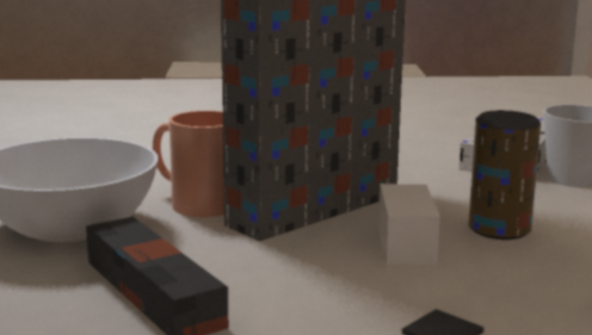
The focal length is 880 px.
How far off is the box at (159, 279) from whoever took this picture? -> 70.9 cm
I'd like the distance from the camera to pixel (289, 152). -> 87.9 cm
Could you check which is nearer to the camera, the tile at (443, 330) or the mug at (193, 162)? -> The tile
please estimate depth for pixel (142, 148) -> 94.6 cm
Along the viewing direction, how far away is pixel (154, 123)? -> 131.4 cm
